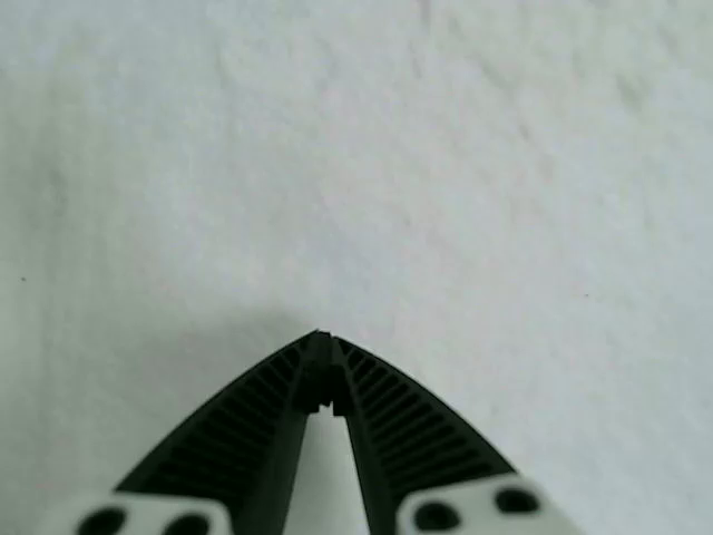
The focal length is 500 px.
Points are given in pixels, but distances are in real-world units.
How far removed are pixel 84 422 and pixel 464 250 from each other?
0.117 meters

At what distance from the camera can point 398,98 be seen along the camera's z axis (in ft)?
0.474

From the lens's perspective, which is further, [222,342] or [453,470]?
[222,342]

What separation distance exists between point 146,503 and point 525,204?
4.43 inches

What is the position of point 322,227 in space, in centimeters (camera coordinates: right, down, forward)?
(-0.9, -1.1, 14.2)

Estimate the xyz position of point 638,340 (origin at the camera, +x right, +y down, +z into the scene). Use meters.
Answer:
(0.074, 0.019, 0.131)

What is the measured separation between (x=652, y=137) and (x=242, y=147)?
4.48 inches

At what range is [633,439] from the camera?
12.9cm

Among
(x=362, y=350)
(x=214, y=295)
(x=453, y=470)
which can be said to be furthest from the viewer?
(x=214, y=295)

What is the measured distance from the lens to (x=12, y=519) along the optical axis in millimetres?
141

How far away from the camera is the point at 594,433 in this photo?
130mm

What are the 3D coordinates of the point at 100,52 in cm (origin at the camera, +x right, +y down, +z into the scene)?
(-7.8, -6.6, 15.6)

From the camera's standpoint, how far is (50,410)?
0.472ft

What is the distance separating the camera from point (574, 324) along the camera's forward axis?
0.133 m

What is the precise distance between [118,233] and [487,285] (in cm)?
10.7

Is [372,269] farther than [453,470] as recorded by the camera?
Yes

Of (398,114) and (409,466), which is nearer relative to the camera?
(409,466)

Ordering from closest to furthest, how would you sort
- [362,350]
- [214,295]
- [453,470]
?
[453,470] → [362,350] → [214,295]

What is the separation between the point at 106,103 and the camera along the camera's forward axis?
0.154 metres

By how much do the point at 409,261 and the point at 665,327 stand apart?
68 millimetres

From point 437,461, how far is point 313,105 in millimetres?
104

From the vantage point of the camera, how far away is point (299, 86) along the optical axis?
0.486 ft

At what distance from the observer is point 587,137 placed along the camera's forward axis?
13.8 cm
